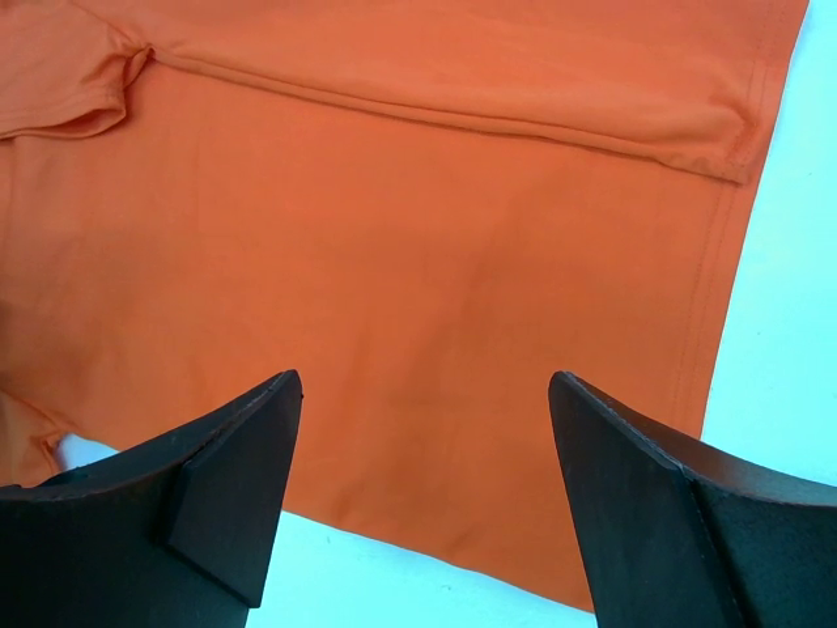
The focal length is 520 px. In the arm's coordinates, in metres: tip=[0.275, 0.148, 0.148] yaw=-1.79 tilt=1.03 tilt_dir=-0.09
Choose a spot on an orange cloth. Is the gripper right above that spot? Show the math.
Orange cloth: at (199, 249)
Going straight down, the gripper lands at: (478, 389)
Error right in the image: about -0.172 m
Error up in the image: about 0.087 m
Image right, in the arm's axes = (cos(yaw), sin(yaw)) = (cos(-1.79), sin(-1.79)) = (-0.217, -0.976)
Image up, in the arm's axes = (-sin(yaw), cos(yaw)) = (0.976, -0.217)
Move = error right * image right + error up * image up = -0.172 * (-0.217, -0.976) + 0.087 * (0.976, -0.217) = (0.122, 0.149) m
Goal = tip + move = (0.275, 0.148) + (0.122, 0.149) = (0.397, 0.297) m
Distance to move = sqrt(0.122^2 + 0.149^2) = 0.193 m
Lined up (within 0.02 m)? 0.193 >= 0.02, so no
